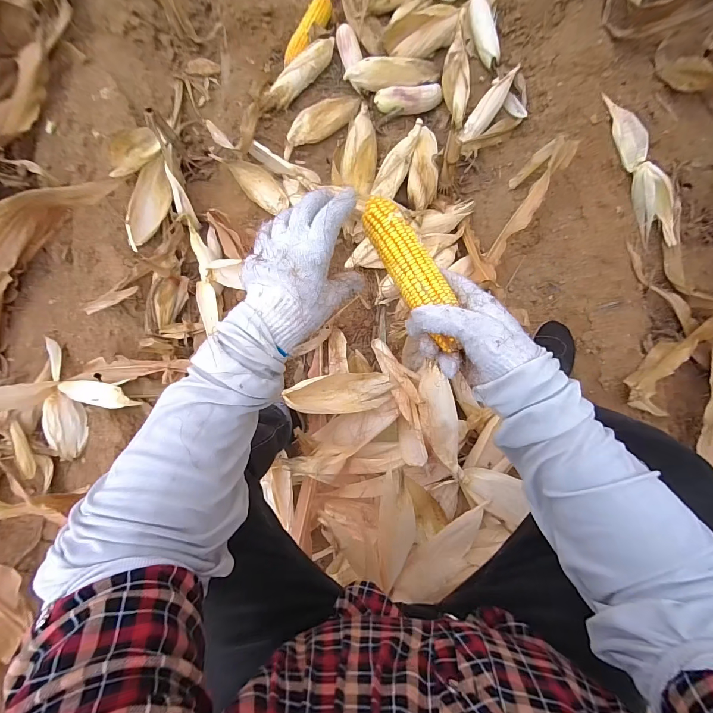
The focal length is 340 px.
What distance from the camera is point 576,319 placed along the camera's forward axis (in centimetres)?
77.8

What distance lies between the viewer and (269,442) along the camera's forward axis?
0.565m

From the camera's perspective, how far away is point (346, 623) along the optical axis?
11.85 inches

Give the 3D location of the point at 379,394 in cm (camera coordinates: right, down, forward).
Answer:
(5.1, 8.6, 75.7)

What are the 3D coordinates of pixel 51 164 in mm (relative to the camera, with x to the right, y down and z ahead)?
(-806, -507, 895)

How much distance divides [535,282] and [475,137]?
392 millimetres

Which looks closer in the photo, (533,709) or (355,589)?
(533,709)

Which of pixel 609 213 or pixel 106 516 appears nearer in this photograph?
pixel 106 516

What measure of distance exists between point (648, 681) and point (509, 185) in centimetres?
92.6

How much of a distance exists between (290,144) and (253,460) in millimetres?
787

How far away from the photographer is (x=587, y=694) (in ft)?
0.832

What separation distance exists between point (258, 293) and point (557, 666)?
39.9 cm

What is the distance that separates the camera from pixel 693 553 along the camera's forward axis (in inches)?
10.22

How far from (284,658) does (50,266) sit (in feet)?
3.604

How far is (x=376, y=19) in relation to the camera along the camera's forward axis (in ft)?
2.933

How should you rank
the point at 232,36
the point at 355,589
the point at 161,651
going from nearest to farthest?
the point at 161,651 < the point at 355,589 < the point at 232,36

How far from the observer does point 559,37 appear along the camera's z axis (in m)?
0.852

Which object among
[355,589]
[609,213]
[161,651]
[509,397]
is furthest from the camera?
[609,213]

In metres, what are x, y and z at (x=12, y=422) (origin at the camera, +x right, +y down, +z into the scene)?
(-0.809, 0.154, 0.796)

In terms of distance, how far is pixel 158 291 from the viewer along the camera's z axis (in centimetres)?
81.3

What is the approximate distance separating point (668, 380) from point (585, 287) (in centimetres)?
29.9

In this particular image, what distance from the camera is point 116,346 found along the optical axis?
801mm

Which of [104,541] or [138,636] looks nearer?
[138,636]
